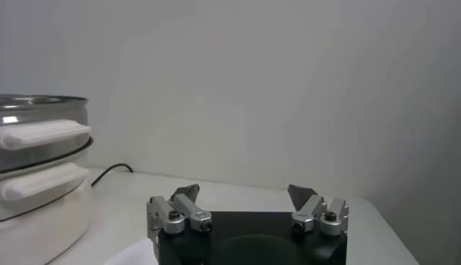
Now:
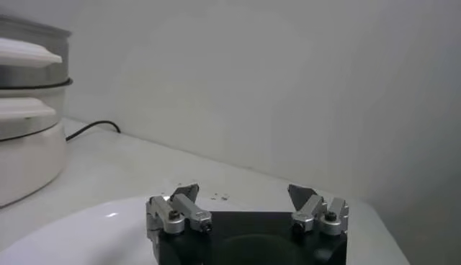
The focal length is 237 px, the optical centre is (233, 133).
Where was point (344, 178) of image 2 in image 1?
[342, 182]
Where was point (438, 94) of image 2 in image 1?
[407, 96]
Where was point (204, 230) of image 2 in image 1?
on the gripper
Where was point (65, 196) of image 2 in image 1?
[101, 240]
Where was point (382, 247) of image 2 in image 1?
[383, 239]
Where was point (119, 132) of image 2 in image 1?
[131, 171]
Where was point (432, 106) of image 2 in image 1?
[405, 106]
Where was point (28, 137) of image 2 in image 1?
[67, 195]
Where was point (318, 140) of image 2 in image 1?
[313, 151]
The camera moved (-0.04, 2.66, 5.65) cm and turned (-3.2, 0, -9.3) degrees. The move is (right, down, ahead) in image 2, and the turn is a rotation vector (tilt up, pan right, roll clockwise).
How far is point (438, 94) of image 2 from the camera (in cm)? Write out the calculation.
Same point in image 1: (407, 96)
Lens distortion: small
With the camera's turn undone = (407, 96) rotated by (3.2, 0, 9.3) degrees = (413, 111)
Parallax in x = 413 - 438 = -25 px
Pixels from centre = 413 - 233 = 180 px
Depth = (focal length * move right - pixels from centre * move ahead) / parallax = (237 * (-0.04) - 180 * 5.65) / (-25) = (-9.48 - 1017) / (-25) = -1026.48 / (-25) = 41.1 cm
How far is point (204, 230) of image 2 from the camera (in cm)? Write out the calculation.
Same point in image 1: it moves with the camera, so can't triangulate
Depth by eye: about 14.1 cm
